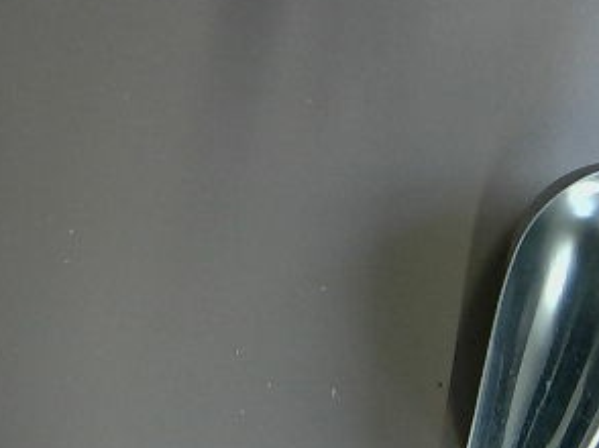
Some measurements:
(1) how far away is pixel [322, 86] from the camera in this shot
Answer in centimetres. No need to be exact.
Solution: roughly 39 cm
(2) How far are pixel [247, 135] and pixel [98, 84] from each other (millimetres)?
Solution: roughly 64 mm
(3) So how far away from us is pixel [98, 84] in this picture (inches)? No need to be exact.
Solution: roughly 15 in
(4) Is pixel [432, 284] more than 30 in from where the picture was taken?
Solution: no
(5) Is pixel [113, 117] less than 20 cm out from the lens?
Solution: no
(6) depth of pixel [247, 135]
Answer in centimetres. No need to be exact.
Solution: roughly 38 cm
